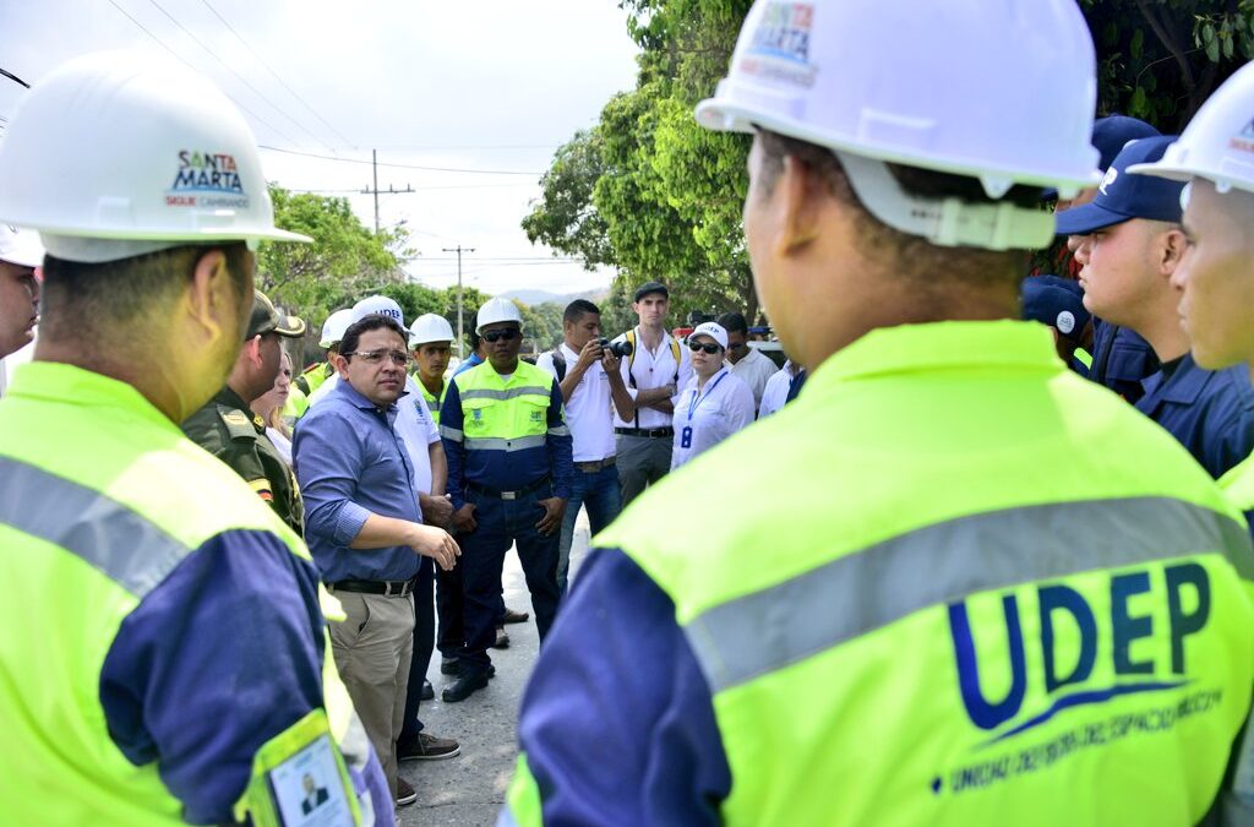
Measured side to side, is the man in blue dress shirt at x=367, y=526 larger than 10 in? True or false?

true

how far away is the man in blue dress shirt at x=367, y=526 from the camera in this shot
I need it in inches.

162.6 in

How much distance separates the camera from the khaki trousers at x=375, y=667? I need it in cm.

420.6 cm

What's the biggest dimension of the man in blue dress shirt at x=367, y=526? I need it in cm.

159.5 cm

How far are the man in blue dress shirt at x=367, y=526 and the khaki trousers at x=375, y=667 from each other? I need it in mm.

475 mm

